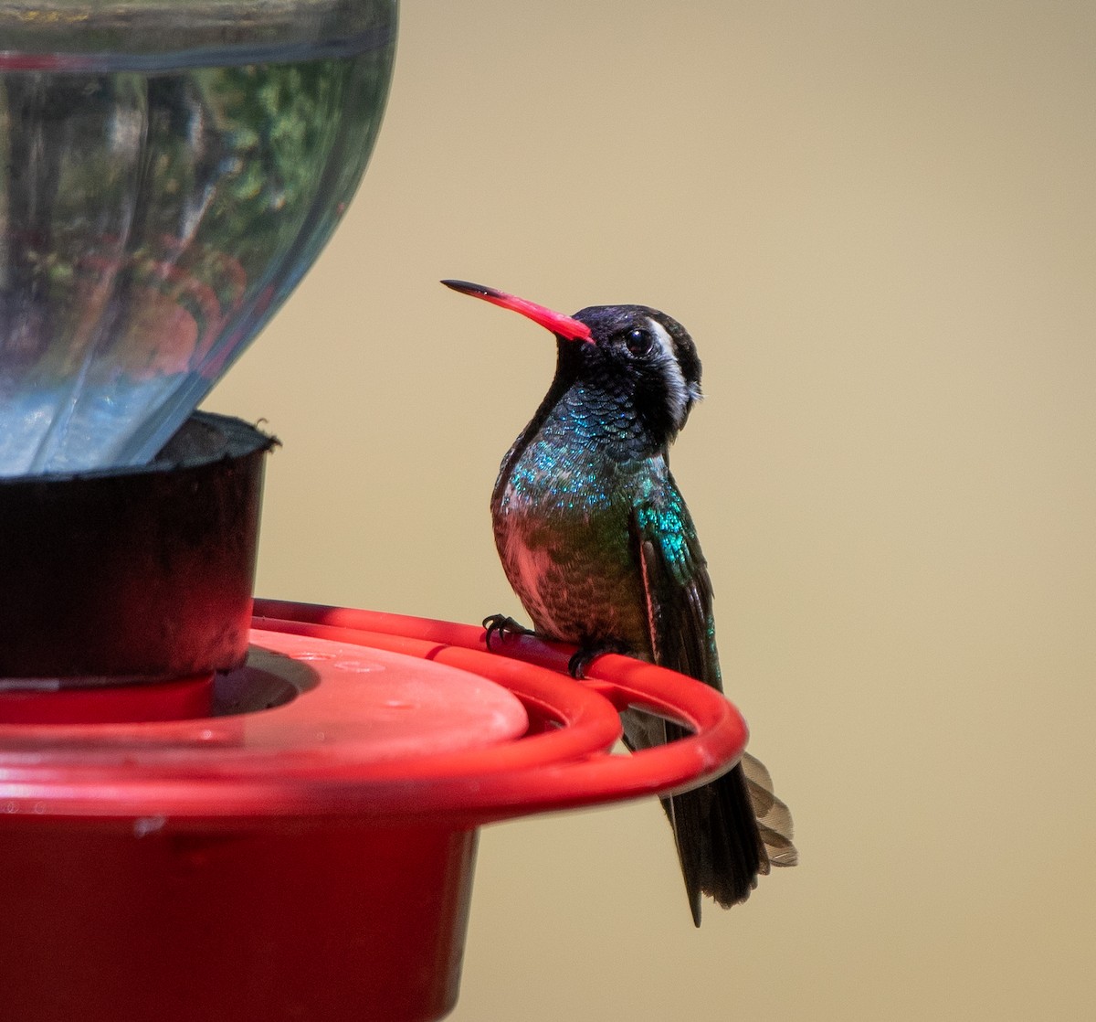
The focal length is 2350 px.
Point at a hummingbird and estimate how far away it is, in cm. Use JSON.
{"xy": [626, 557], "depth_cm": 27.0}
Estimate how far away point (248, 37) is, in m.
0.19
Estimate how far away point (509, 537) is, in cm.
27.2
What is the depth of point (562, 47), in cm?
33.3
